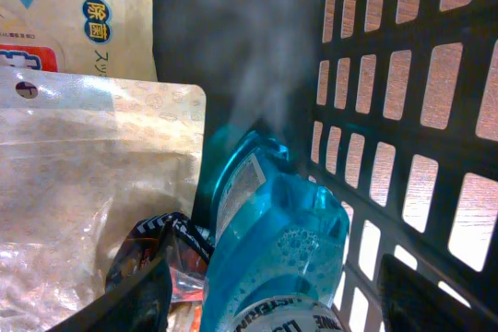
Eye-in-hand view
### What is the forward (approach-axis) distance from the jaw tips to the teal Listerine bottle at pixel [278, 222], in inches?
About 0.3 in

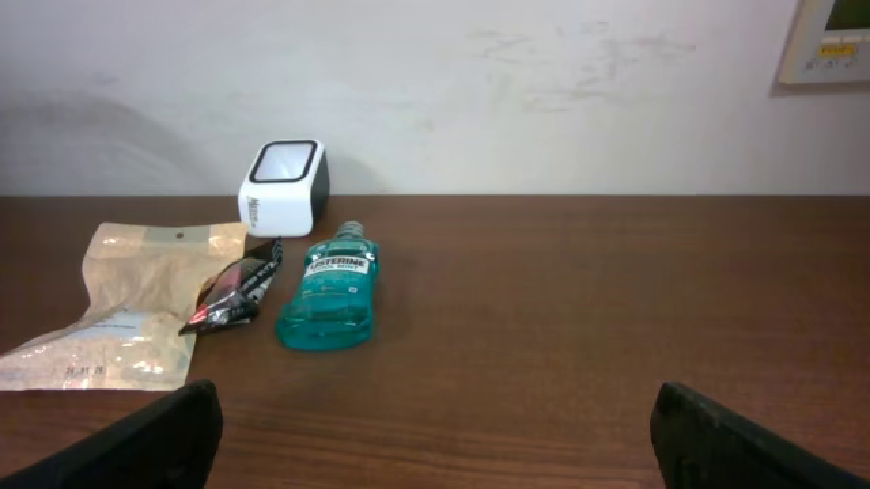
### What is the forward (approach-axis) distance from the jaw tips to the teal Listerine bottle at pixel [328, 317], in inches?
About 8.8 in

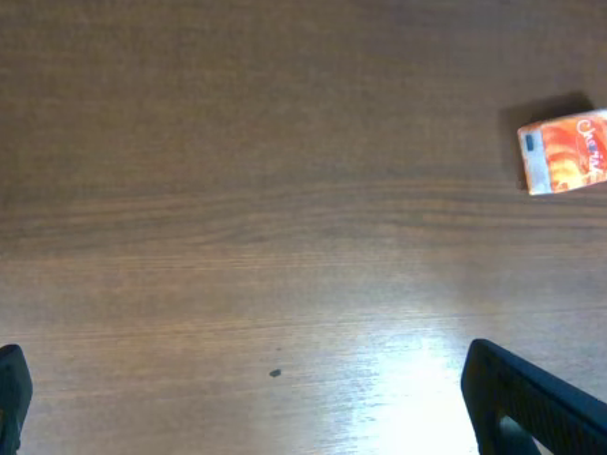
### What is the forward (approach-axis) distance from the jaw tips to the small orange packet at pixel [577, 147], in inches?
About 9.3 in

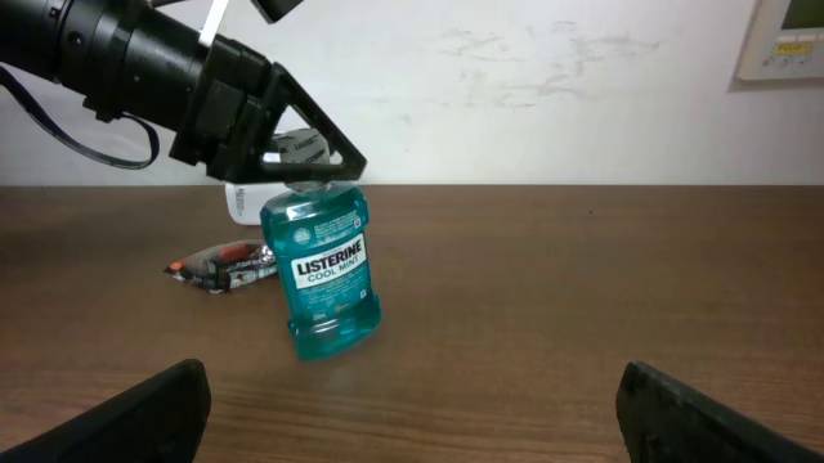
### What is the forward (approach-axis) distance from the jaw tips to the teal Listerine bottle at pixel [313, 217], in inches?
About 7.4 in

